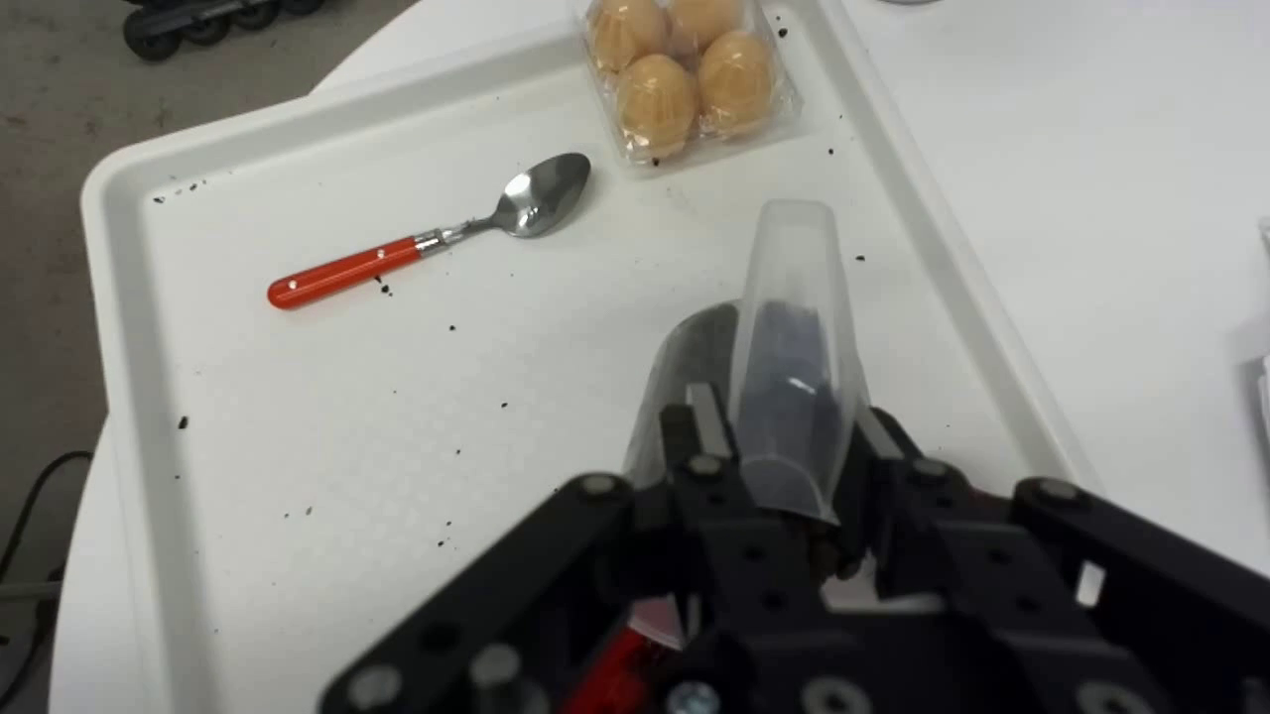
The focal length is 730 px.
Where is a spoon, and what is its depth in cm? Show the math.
Pixel: (544, 189)
Edges: (300, 306), (588, 177)
Size in pixels = √((588 − 300)² + (306 − 177)²) = 316 px
Physical size ≈ 17.6 cm
Depth = focal length × physical size ÷ size in pixels = 730 × 17.6 ÷ 316 = 40.7 cm
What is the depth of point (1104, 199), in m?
0.423
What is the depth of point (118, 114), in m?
1.440
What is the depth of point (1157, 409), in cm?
38.4
